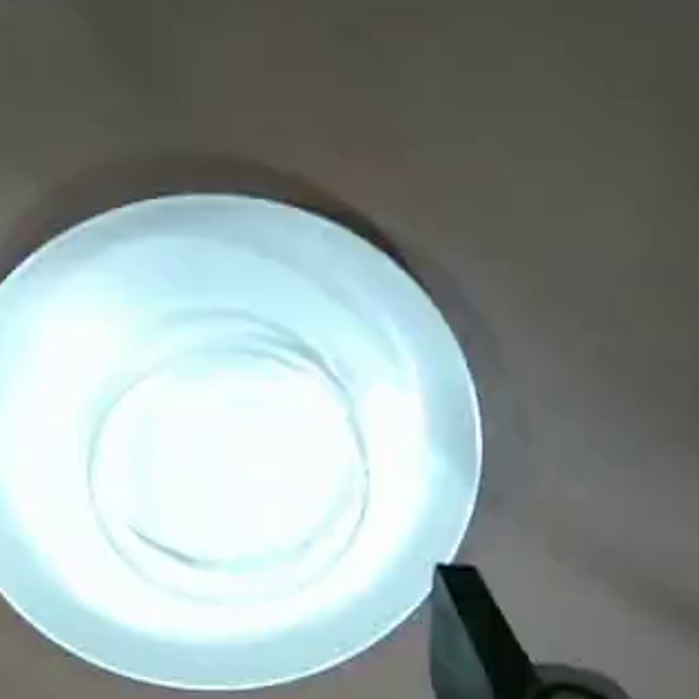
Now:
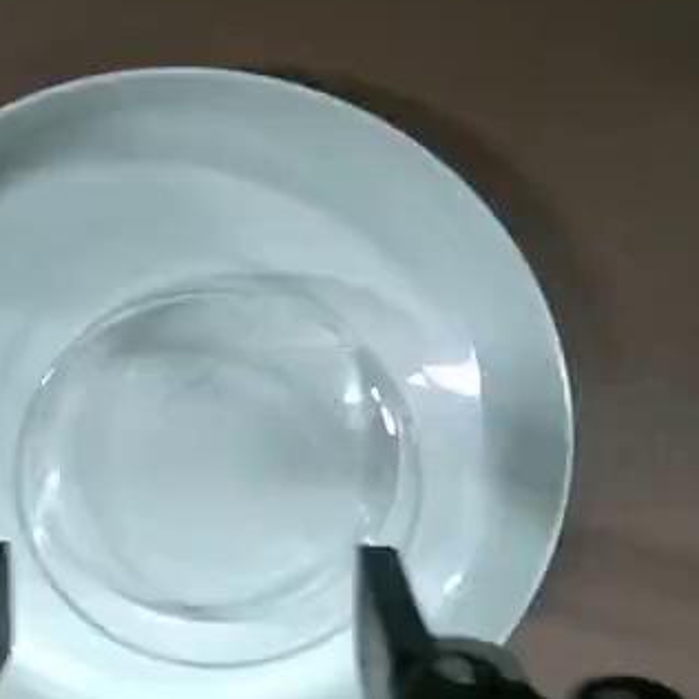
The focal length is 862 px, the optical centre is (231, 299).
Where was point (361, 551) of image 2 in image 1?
on the gripper
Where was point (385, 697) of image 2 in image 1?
on the gripper
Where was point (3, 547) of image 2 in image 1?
on the gripper
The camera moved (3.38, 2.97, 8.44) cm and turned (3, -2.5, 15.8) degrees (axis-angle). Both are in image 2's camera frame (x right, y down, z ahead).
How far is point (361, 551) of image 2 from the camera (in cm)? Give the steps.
Same point in image 1: it moves with the camera, so can't triangulate
Estimated depth ≈ 13.9 cm
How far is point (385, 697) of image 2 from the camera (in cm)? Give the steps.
Same point in image 1: it moves with the camera, so can't triangulate
Estimated depth ≈ 11.2 cm
